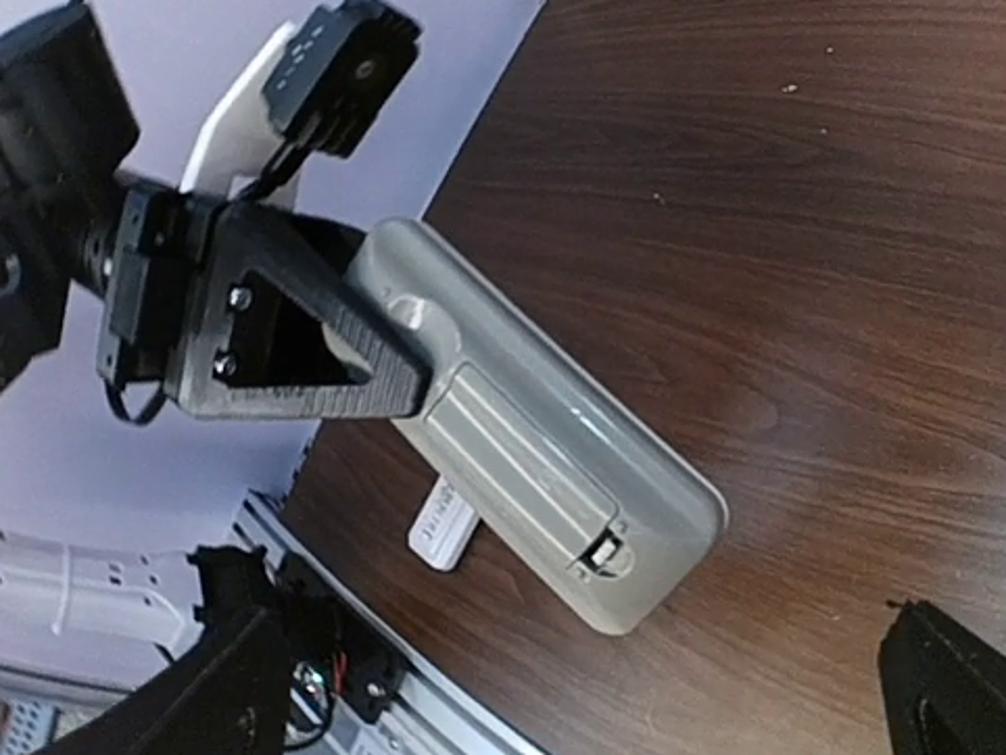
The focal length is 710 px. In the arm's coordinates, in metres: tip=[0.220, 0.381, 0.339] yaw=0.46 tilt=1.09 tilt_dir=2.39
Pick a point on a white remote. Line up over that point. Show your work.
White remote: pixel (447, 520)
Spot straight below the gripper: (926, 644)
Error right in the picture ≈ -0.322 m
Error up in the picture ≈ 0.120 m
Picture right, in the arm's axes = (cos(yaw), sin(yaw)) = (cos(0.46), sin(0.46)) = (0.896, 0.444)
Picture up, in the arm's axes = (-sin(yaw), cos(yaw)) = (-0.444, 0.896)
Move = error right × picture right + error up × picture up = -0.322 × (0.896, 0.444) + 0.120 × (-0.444, 0.896) = (-0.342, -0.035) m
New position = tip + move = (0.220, 0.381) + (-0.342, -0.035) = (-0.122, 0.346) m
Distance to move = √((-0.342)² + (-0.035)²) = 0.344 m
Lined up before the move (within 0.02 m)? 0.344 ≥ 0.02, so no
